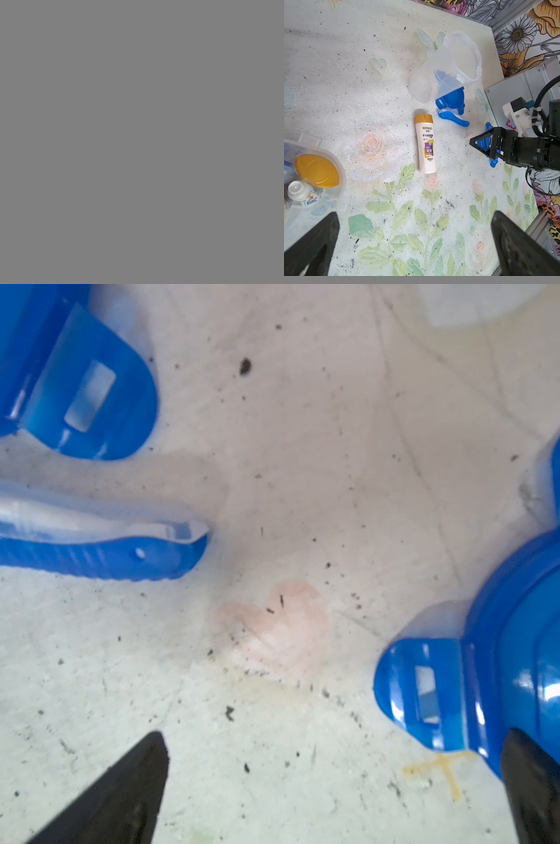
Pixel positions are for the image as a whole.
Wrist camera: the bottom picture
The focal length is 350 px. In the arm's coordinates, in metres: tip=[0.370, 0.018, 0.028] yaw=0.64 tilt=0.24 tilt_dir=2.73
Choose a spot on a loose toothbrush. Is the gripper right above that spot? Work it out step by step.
Loose toothbrush: pixel (24, 537)
Spot straight below the gripper: (341, 697)
Gap right in the picture ≈ -0.086 m
Gap up in the picture ≈ 0.050 m
Picture right, in the arm's axes = (cos(yaw), sin(yaw)) = (cos(0.64), sin(0.64)) = (0.802, 0.597)
Picture up, in the arm's axes = (-sin(yaw), cos(yaw)) = (-0.597, 0.802)
Move = gap right · picture right + gap up · picture up = -0.086 · (0.802, 0.597) + 0.050 · (-0.597, 0.802) = (-0.099, -0.011) m
New position = tip + move = (0.370, 0.018) + (-0.099, -0.011) = (0.271, 0.007) m
Length of the move = √((-0.099)² + (-0.011)²) = 0.100 m
Lined up (within 0.02 m)? 0.100 ≥ 0.02, so no
